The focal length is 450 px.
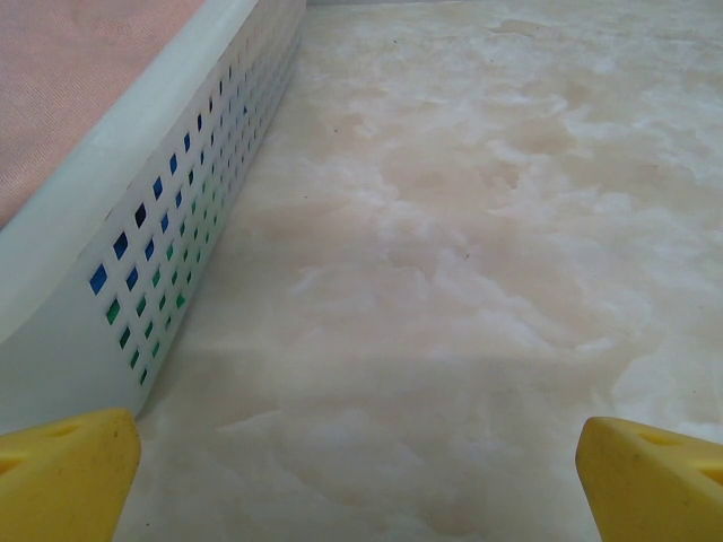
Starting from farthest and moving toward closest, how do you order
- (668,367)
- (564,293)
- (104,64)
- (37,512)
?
(564,293) → (668,367) → (104,64) → (37,512)

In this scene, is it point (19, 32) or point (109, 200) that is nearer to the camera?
point (109, 200)

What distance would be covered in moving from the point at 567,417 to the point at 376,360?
69 millimetres

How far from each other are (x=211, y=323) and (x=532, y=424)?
127mm

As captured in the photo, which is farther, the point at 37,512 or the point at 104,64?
the point at 104,64

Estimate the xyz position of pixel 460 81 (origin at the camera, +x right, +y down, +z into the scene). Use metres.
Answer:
(0.070, -0.127, 0.292)

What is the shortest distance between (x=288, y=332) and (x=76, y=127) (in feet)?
0.33

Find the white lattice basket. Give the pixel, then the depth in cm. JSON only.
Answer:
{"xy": [168, 213], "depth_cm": 13.1}

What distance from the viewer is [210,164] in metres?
0.16

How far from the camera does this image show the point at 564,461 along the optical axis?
0.14 meters

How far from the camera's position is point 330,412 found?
156 millimetres

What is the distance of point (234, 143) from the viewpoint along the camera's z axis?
18.8cm

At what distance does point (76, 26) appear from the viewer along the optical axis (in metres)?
0.14

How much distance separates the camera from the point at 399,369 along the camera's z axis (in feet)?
0.54

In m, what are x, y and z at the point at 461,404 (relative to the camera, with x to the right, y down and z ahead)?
(0.038, 0.046, 0.155)

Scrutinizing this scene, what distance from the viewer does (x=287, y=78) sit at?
28.0 centimetres

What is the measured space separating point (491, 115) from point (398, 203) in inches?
3.81

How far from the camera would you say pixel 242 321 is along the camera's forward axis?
7.17 inches
